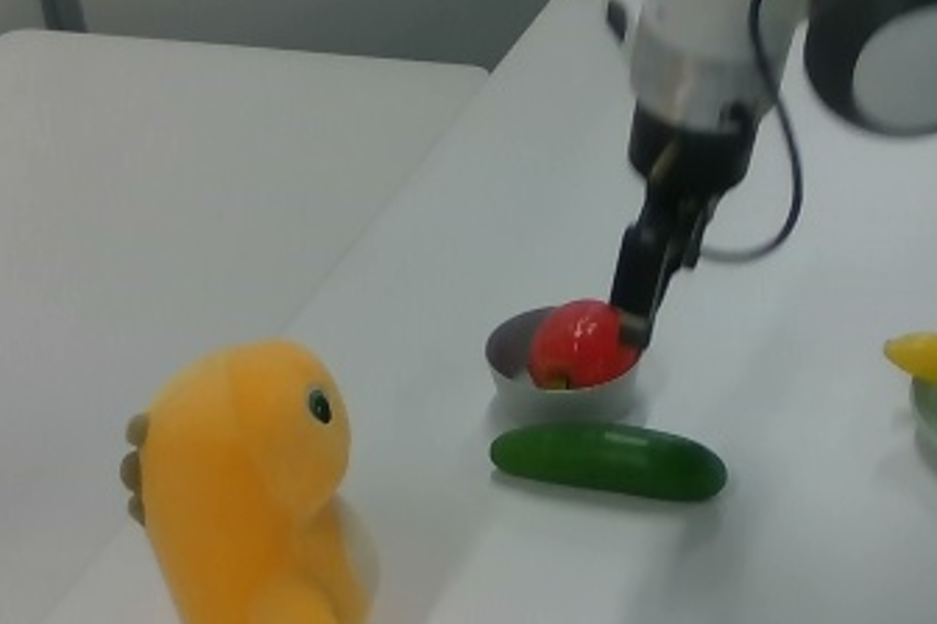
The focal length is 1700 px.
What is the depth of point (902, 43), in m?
0.83
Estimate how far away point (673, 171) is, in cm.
100.6
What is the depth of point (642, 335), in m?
1.08
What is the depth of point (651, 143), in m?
1.00
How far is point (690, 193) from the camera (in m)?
1.01
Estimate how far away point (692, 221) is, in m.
1.05
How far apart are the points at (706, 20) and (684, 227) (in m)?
0.15
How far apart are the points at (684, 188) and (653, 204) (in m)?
0.02
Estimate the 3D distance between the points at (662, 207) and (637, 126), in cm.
5.1
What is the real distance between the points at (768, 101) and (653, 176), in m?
0.08
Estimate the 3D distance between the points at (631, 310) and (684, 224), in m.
0.06
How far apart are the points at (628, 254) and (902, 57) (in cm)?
23.3
